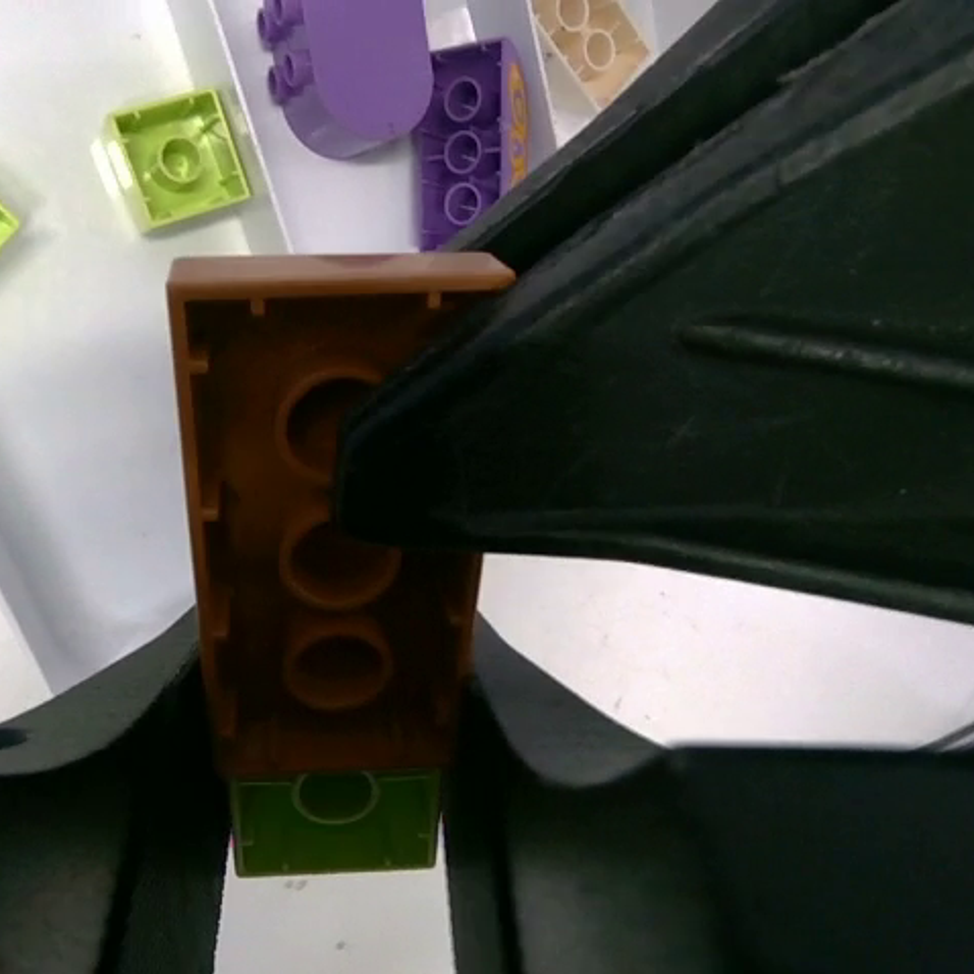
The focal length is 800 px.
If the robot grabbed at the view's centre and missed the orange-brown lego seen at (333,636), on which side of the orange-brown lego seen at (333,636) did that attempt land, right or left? right
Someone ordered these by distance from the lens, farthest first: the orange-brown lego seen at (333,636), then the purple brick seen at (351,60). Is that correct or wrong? wrong
